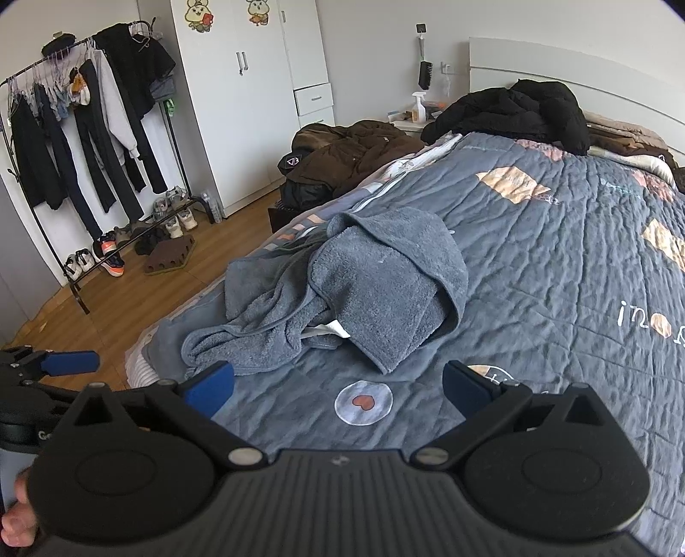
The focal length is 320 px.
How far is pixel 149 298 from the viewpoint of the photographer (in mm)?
1396

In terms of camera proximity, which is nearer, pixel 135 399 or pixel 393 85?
pixel 135 399

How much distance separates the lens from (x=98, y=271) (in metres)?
1.675

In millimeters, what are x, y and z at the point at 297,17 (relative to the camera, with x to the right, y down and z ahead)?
(-301, -1883, 1613)

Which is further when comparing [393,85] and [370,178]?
[393,85]

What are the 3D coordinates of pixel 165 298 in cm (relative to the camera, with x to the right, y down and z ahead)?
(-85.7, 5.3, 138.5)

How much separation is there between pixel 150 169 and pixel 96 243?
565mm

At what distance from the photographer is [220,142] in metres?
1.667

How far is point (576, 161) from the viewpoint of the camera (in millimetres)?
913

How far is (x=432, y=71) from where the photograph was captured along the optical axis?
5.255 ft

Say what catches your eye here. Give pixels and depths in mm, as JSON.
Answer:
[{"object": "clothes rack", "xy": [85, 140], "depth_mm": 1252}, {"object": "crumpled grey terry garment", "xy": [343, 291], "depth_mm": 394}]

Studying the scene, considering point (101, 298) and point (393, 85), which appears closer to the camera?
point (101, 298)

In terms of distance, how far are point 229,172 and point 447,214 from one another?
1563 mm

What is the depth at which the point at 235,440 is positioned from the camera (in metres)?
0.061

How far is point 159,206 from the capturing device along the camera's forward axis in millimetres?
1726

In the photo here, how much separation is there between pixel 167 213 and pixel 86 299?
76.5 centimetres

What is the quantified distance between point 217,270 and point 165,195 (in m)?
0.770

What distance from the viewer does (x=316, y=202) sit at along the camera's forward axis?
117.3 cm
